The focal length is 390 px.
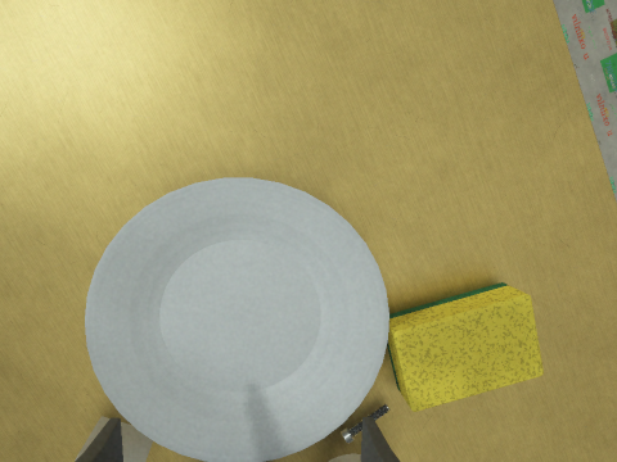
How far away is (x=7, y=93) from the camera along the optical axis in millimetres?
229

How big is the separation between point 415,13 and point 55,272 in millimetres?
289

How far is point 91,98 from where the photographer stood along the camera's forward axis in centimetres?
23.6

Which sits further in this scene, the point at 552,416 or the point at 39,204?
the point at 552,416

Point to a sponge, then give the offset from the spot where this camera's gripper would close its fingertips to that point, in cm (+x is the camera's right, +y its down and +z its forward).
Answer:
[464, 345], offset (12.8, -0.9, 11.0)

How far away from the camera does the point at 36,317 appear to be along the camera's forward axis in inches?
10.00

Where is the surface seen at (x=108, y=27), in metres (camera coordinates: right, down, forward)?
(-0.123, -0.125, 0.231)

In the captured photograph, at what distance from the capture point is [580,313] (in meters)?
0.309

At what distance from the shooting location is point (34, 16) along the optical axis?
0.224 metres

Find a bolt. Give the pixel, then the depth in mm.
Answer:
(357,427), 293 mm

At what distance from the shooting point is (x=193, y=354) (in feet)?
0.884

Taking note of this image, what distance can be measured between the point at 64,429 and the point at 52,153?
196 mm

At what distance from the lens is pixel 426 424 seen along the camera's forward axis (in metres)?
0.308

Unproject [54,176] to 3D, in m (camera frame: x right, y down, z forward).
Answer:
(-0.164, -0.035, 0.241)

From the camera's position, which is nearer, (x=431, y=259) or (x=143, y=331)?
(x=143, y=331)

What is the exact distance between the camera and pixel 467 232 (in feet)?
0.939

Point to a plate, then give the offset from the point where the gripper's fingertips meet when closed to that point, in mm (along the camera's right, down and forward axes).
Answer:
(237, 320), offset (-23, -23, 112)

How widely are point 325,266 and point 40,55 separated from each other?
0.223 m

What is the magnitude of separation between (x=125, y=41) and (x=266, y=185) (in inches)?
4.93
